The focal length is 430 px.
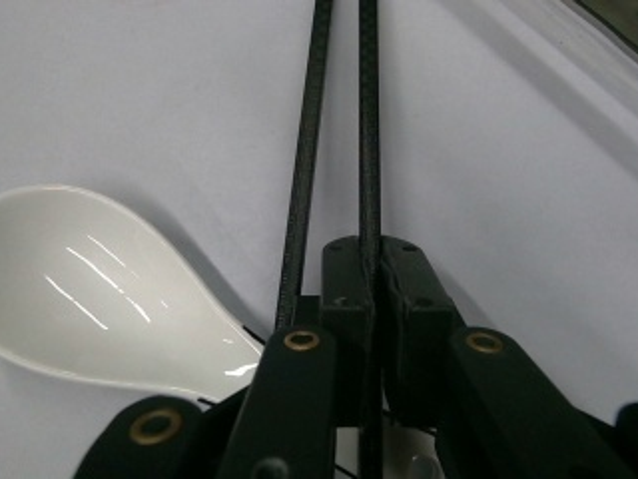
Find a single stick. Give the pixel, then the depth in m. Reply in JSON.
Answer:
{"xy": [365, 130], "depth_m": 0.122}

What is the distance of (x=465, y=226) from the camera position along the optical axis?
116 mm

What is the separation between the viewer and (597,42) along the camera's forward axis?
0.132 m

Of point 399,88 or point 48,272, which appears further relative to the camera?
point 399,88

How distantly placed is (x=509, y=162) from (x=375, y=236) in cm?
5.2

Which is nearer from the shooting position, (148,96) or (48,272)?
(48,272)

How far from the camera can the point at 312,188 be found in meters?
0.116

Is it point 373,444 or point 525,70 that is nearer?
point 373,444

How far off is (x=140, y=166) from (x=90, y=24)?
59mm

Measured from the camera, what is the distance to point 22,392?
10.9cm

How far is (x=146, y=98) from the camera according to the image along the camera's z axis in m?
0.134

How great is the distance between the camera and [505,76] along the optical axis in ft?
0.425

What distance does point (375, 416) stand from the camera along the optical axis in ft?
0.270

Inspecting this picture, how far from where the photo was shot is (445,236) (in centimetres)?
11.5

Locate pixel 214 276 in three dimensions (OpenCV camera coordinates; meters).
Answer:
(-0.028, 0.010, 0.115)

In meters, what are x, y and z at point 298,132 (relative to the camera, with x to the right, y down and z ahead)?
(-0.006, -0.031, 0.127)

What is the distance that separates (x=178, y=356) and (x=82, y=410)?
39mm

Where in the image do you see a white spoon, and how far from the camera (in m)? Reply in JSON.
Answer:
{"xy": [84, 286], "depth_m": 0.107}

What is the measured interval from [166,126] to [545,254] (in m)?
0.113
